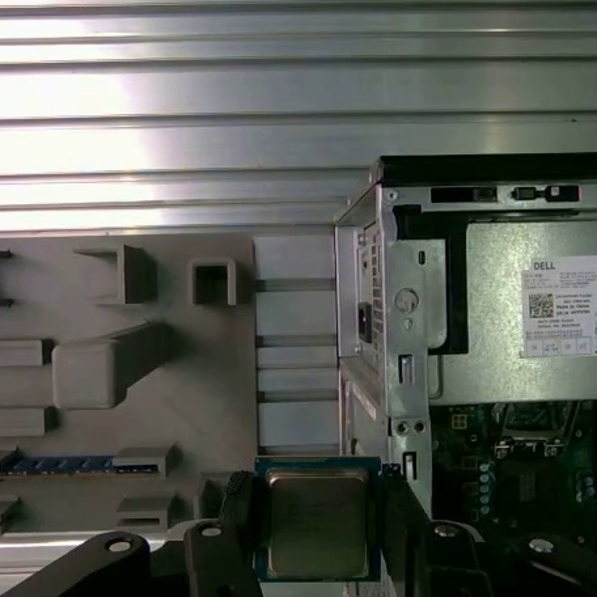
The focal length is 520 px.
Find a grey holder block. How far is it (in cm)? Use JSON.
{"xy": [94, 371], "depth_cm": 22.4}
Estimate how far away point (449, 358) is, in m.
0.215
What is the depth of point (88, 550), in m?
0.097
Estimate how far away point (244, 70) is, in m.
0.371
